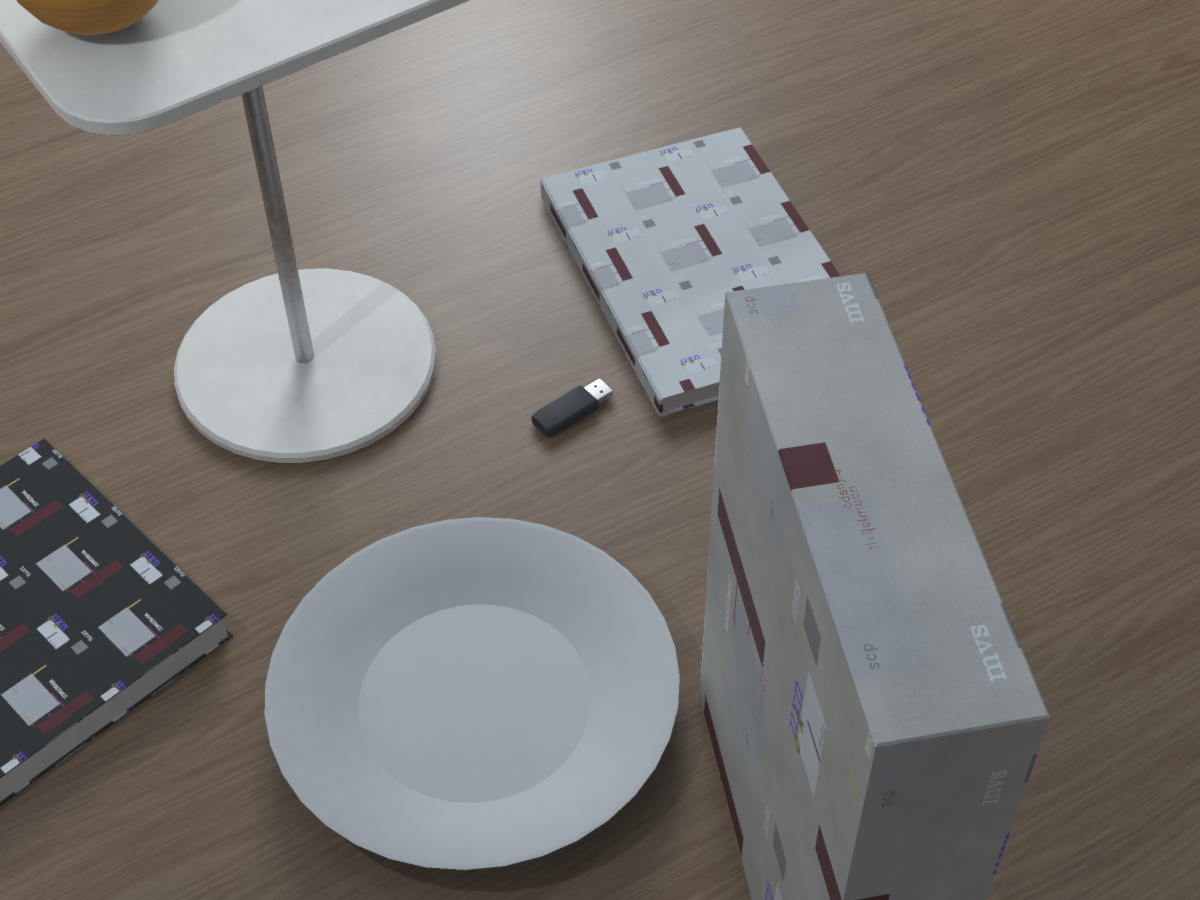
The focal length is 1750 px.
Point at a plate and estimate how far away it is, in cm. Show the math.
Position in the image: (472, 693)
Opposite edges: (265, 713), (678, 672)
Size in pixels = √((678 - 265)² + (713 - 672)²) = 415 px
Actual size ≈ 19.8 cm
Depth = focal length · actual size / size in pixels = 1750 · 19.8 / 415 = 83.5 cm
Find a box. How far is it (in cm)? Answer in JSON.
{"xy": [852, 619], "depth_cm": 55.1}
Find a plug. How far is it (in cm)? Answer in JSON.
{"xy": [571, 408], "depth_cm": 97.1}
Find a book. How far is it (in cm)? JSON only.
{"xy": [680, 252], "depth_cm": 104.2}
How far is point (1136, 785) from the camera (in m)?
0.82
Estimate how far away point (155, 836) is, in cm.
81.2
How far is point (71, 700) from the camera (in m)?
0.84
